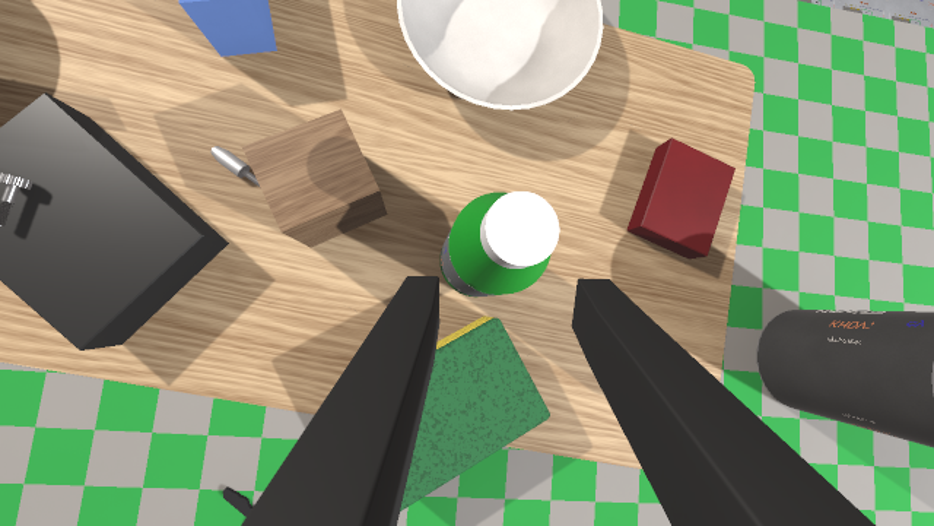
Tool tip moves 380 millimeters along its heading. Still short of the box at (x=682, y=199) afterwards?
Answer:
no
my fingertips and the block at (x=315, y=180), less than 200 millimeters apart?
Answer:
yes
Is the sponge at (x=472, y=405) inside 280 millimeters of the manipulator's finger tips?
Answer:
yes
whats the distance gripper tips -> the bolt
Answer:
274 millimeters
